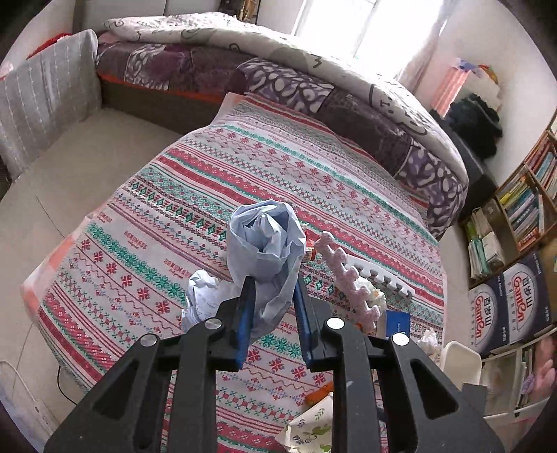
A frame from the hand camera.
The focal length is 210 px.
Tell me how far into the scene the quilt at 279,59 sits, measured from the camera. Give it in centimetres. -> 51.2 centimetres
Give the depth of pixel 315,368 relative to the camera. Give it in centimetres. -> 6.4 centimetres
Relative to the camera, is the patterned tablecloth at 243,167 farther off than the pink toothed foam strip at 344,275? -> yes
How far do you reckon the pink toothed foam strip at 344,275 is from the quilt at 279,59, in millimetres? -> 648 millimetres
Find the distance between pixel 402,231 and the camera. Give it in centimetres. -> 37.9 centimetres
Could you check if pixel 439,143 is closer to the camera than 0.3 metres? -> no
